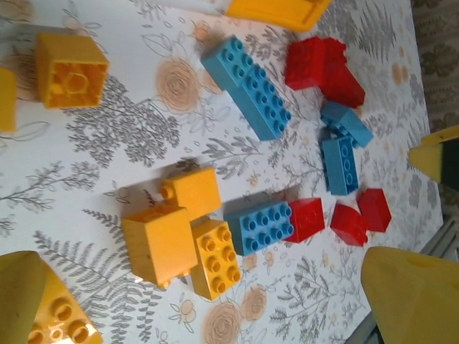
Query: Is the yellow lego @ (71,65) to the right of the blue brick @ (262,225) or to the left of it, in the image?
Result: Left
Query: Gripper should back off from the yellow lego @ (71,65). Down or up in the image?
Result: Down
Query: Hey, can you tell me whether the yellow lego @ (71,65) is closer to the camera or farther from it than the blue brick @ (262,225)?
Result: Closer
